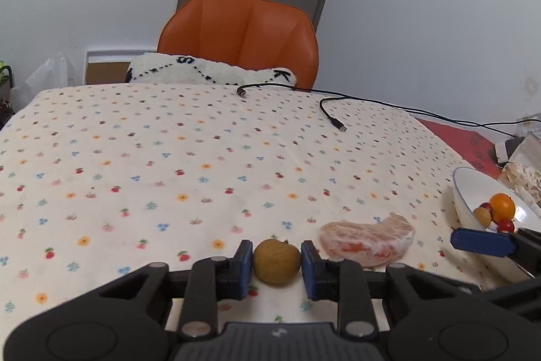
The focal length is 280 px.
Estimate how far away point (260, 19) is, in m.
0.754
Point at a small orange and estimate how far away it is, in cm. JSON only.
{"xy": [502, 205], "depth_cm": 27.1}
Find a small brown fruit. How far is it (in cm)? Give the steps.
Position in the image: (277, 259)
Edges: (276, 239), (276, 284)
Apparent size = 284 - 239 = 45 px
Actual size: about 2.5 cm
Depth = focal length * actual size / apparent size = 280 * 2.5 / 45 = 15.6 cm
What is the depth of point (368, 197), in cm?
26.1
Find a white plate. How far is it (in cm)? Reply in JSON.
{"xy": [473, 186], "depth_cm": 30.4}
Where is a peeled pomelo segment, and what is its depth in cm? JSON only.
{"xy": [371, 244], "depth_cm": 17.8}
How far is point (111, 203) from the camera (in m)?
0.171
